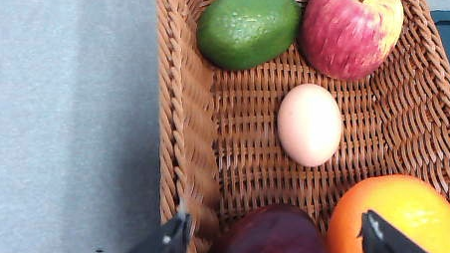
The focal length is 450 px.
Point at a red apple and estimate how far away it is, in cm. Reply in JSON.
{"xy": [353, 15], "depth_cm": 30.1}
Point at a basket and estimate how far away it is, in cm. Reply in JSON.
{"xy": [225, 167], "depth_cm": 30.4}
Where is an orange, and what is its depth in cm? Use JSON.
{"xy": [407, 201], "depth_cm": 25.3}
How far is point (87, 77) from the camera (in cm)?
32.9
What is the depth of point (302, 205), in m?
0.303
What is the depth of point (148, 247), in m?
0.104
